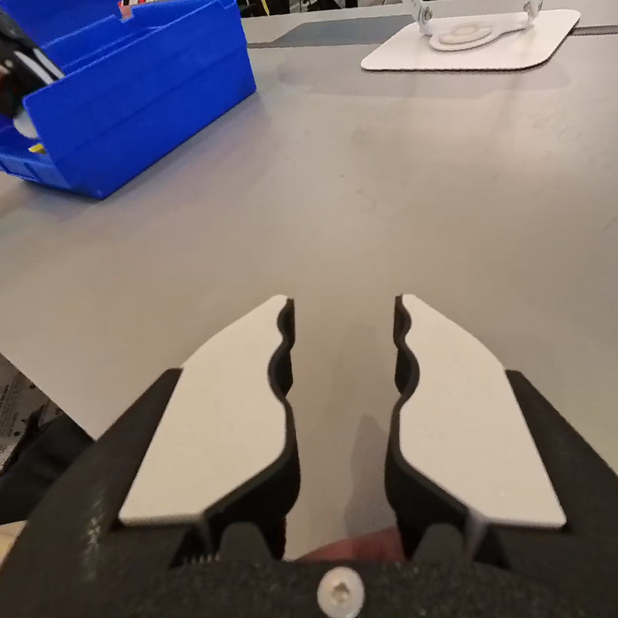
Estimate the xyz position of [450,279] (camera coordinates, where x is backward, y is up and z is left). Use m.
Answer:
(-0.226, 0.018, -0.087)

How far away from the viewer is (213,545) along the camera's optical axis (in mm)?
65

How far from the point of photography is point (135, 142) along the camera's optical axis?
1.433ft

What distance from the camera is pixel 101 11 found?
38.23 inches

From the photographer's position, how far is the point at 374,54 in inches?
20.35

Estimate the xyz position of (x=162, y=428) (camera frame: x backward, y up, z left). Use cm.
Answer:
(-7.9, -2.4, 2.9)

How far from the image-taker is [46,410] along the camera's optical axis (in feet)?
2.61

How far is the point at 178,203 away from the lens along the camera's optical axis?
386mm

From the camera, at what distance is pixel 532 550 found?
53 millimetres

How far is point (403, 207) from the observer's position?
0.29 m

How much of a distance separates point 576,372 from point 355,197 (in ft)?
0.68

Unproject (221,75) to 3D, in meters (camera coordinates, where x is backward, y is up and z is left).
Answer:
(-0.494, 0.282, 0.101)

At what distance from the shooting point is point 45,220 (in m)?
0.44

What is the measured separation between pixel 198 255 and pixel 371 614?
29.8cm

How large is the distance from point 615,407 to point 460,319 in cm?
8.1
